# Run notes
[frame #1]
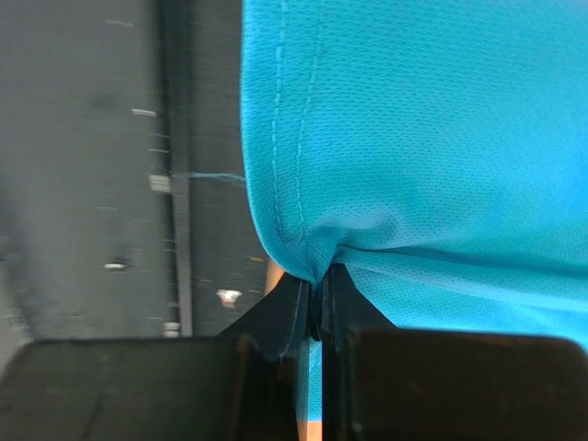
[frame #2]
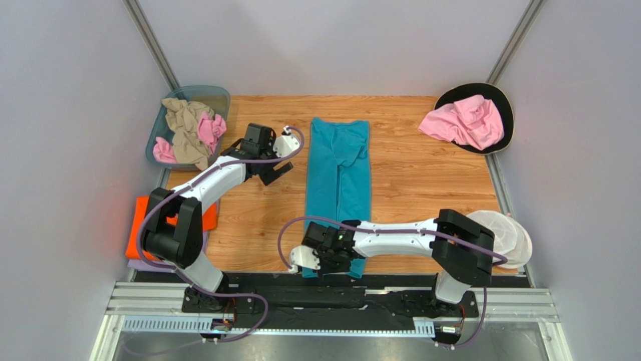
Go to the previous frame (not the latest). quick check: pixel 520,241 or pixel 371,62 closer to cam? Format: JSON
{"value": "pixel 371,62"}
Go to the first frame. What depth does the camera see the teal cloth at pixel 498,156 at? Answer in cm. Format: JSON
{"value_cm": 12}
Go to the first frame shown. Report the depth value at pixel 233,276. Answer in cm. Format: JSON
{"value_cm": 16}
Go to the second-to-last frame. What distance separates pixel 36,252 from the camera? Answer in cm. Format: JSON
{"value_cm": 15}
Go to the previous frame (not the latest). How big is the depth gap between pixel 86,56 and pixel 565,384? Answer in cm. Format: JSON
{"value_cm": 8}
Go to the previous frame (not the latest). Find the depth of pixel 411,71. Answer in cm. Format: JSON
{"value_cm": 11}
